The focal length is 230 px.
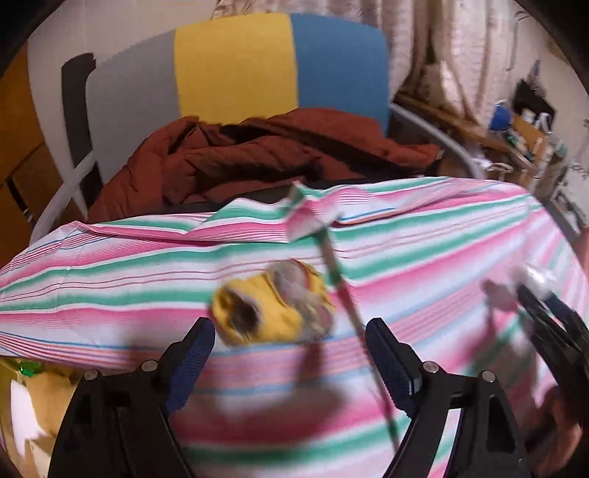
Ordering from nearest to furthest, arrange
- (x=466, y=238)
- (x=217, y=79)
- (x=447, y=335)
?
(x=447, y=335)
(x=466, y=238)
(x=217, y=79)

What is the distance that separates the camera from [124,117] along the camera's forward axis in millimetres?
492

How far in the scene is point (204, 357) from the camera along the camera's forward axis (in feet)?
0.312

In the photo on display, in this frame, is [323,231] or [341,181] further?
[341,181]

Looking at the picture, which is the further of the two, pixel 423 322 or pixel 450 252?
pixel 450 252

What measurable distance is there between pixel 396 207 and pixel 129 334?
1.015 feet

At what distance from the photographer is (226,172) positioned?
0.320 m

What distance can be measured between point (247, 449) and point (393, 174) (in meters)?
0.402

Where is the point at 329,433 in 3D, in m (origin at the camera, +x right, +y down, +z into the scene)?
(0.027, 0.118, 0.116)

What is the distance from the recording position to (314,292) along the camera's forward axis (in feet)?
0.452

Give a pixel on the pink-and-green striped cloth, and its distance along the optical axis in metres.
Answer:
(110, 264), 0.202 metres

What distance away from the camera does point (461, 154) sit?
45.9 centimetres

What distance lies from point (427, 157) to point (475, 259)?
303 millimetres

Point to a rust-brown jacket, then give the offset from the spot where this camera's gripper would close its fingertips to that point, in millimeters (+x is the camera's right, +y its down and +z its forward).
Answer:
(257, 154), offset (-49, -194, 192)

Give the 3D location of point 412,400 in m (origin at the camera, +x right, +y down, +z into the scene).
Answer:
(0.043, 0.050, 0.059)

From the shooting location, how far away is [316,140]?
13.33 inches

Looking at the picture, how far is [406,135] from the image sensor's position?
0.662 metres

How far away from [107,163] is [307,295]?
34.42 inches

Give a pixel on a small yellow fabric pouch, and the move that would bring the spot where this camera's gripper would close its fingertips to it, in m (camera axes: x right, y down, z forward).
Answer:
(273, 305), offset (-0.008, -0.009, -0.012)

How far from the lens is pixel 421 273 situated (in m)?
0.200
